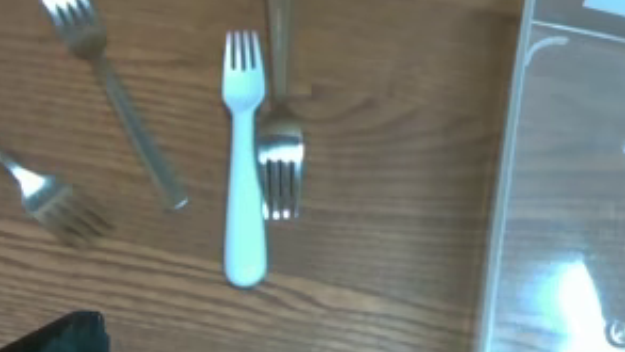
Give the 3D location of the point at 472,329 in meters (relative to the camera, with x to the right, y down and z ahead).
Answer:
(0.087, 0.083, 0.376)

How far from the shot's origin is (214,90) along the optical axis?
44.4 centimetres

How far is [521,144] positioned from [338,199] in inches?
4.72

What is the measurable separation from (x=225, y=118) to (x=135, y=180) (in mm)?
61

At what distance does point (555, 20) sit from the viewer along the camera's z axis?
0.45 meters

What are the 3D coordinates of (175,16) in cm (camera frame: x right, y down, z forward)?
(-8.7, -10.5, 46.8)

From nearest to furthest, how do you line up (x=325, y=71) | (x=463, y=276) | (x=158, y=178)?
(x=463, y=276), (x=158, y=178), (x=325, y=71)

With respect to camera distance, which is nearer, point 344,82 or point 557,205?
point 557,205

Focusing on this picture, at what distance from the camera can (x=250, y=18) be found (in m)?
0.47

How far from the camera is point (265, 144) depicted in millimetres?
420

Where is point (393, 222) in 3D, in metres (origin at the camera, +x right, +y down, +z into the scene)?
(0.048, 0.027, 0.403)

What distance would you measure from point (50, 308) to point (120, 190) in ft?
0.23

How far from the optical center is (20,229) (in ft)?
1.35

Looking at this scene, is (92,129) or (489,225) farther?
(92,129)

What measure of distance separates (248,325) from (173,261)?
5.4 cm

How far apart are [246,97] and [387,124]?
8.7 cm

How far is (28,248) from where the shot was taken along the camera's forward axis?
0.41 meters

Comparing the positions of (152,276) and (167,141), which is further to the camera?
(167,141)

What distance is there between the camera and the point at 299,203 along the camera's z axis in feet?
1.34

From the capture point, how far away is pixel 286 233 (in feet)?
1.32

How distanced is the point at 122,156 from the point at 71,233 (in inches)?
1.96

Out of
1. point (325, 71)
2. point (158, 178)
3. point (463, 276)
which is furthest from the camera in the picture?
point (325, 71)

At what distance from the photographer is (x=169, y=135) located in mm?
431
